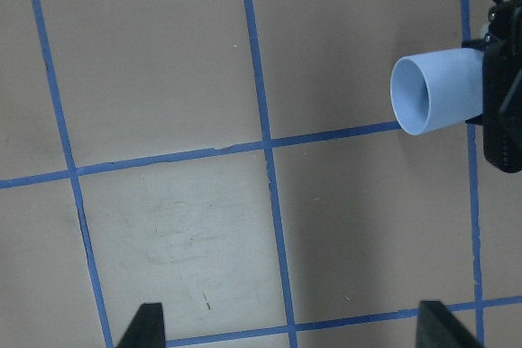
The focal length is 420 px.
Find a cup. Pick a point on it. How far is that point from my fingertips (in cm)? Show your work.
Where the fingertips would meet: at (290, 309), depth ~ 15.9 cm
Cup: at (433, 91), depth ~ 39.8 cm
Forward = object depth - fingertip depth = 39.8 - 15.9 = 23.9 cm
Right of the fingertips ~ 15.2 cm
Down from the fingertips ~ -14.8 cm
Straight-line distance = sqrt(forward**2 + right**2 + down**2) = sqrt(23.9**2 + 15.2**2 + (-14.8)**2) = 32.0 cm
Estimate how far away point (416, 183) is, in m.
0.505
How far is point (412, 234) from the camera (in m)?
0.516
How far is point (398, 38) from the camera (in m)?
0.474
